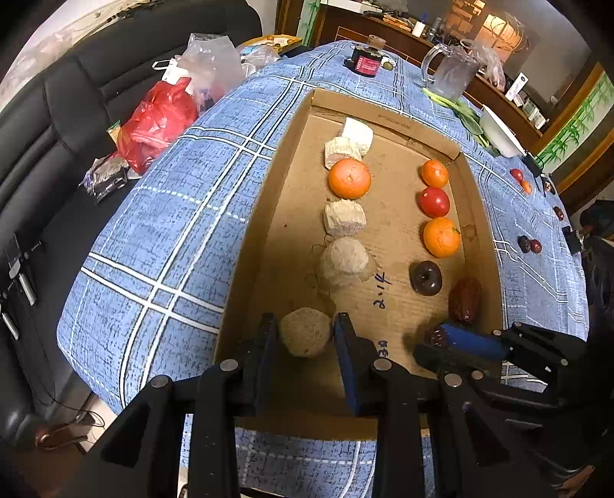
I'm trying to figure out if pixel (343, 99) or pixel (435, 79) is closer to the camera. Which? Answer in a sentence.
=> From the camera's viewpoint, the closer of pixel (343, 99) and pixel (435, 79) is pixel (343, 99).
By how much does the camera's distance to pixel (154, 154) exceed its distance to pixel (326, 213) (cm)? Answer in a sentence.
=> Pixel (154, 154) sits deeper in the scene than pixel (326, 213), by 30.1 cm.
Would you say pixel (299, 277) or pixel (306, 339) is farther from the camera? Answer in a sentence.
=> Between pixel (299, 277) and pixel (306, 339), the greater distance from the camera belongs to pixel (299, 277).
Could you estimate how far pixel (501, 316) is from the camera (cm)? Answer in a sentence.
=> In camera coordinates, pixel (501, 316) has a depth of 14.4 cm.
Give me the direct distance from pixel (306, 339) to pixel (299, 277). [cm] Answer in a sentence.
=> Taking depth into account, pixel (306, 339) and pixel (299, 277) are 4.7 cm apart.
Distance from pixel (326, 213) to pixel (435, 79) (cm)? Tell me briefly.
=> Straight-line distance, pixel (435, 79) to pixel (326, 213): 49.2 cm.
